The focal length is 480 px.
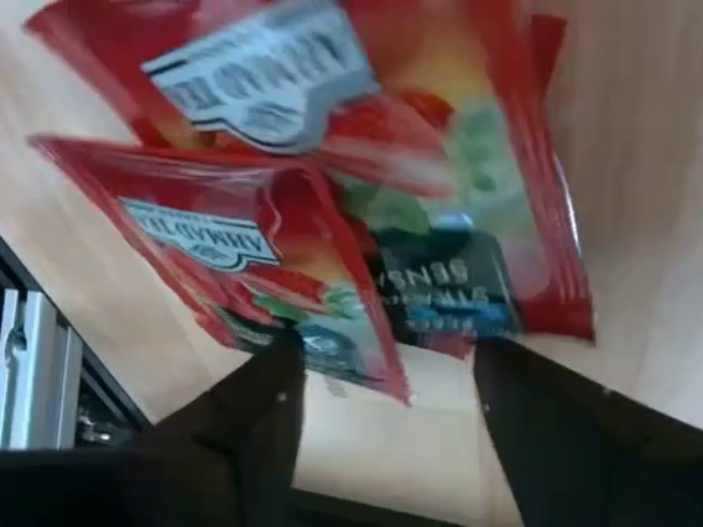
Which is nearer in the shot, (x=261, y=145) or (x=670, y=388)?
(x=261, y=145)

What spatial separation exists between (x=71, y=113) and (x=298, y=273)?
0.217 feet

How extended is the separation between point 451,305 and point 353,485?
126 mm

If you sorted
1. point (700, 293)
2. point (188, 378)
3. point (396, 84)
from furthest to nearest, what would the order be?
point (188, 378), point (700, 293), point (396, 84)

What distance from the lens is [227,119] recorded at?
68 millimetres

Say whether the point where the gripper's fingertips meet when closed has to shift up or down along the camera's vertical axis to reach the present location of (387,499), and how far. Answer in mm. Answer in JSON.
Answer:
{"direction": "down", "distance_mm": 71}

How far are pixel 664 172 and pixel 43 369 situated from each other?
0.604ft

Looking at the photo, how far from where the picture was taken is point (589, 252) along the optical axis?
8.6 centimetres

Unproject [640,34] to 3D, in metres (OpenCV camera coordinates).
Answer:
(0.038, -0.030, 0.063)

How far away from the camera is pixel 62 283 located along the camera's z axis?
0.152 meters

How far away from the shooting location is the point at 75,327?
0.169m

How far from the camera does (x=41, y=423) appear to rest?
16.1 cm

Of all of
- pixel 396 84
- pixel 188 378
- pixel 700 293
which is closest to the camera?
pixel 396 84

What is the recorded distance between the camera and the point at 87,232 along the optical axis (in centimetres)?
13.0

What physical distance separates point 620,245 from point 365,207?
47mm

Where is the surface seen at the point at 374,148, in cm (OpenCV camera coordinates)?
(0.3, -1.6, 6.5)

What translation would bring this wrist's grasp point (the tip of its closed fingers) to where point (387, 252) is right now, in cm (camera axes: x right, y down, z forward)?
(-0.3, -2.1, -3.1)

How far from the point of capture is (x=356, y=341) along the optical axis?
97 mm

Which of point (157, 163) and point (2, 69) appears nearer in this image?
point (157, 163)

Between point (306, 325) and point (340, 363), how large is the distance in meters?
0.014

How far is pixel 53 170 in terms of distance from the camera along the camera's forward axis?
4.65 inches

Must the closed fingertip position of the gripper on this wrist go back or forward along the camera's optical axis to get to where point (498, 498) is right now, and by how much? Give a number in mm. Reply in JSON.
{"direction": "forward", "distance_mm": 43}

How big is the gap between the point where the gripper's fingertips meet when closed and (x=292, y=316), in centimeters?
2.6

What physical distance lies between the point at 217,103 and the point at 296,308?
4.3 centimetres

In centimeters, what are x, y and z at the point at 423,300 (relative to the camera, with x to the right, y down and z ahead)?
(1.3, 0.7, 8.4)

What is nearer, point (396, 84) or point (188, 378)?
point (396, 84)

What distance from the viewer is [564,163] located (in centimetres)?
7.7
